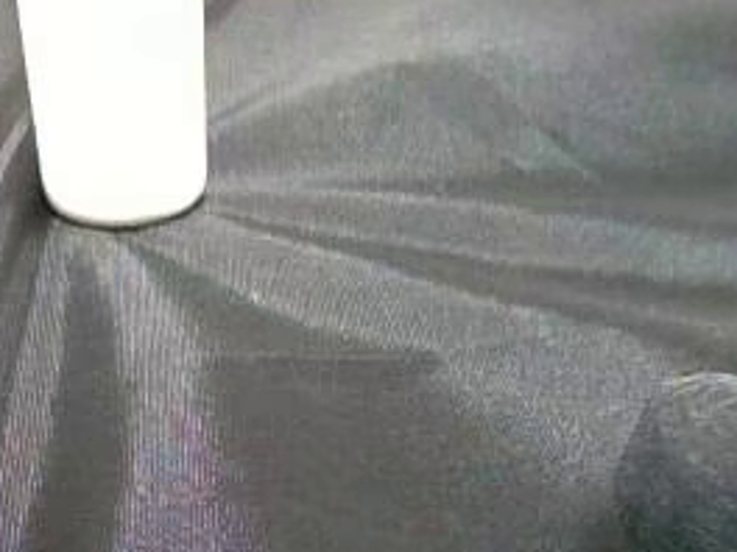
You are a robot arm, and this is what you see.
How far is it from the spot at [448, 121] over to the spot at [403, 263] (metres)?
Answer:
0.045 metres
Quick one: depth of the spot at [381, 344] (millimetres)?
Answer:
144 millimetres
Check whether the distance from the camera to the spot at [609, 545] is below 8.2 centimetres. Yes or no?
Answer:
No
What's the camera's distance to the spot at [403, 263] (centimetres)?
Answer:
16.2 centimetres
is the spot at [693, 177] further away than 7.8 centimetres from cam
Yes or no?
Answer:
Yes
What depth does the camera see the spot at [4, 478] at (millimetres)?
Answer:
116 millimetres
